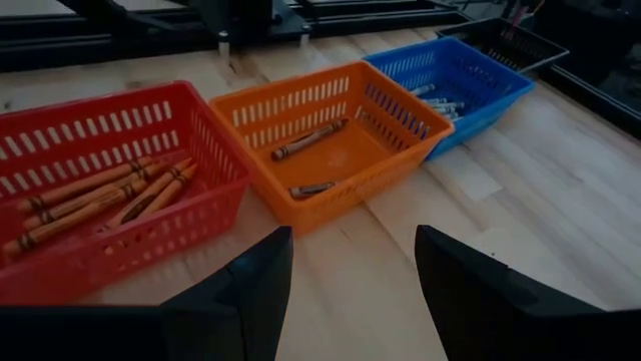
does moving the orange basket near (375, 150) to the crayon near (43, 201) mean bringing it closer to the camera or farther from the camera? Closer
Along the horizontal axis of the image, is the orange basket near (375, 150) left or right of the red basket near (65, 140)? Right
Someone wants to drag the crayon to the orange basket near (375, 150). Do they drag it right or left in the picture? Right
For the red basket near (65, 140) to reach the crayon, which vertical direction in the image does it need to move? Down
